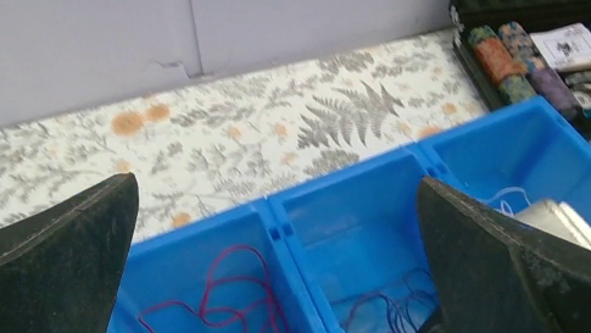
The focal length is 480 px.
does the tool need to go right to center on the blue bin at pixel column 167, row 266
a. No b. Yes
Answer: a.
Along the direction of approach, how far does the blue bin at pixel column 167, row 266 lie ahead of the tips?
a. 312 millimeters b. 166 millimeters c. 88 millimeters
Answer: c.
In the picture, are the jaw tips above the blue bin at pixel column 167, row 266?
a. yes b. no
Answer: a.
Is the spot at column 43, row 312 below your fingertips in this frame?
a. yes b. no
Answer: a.
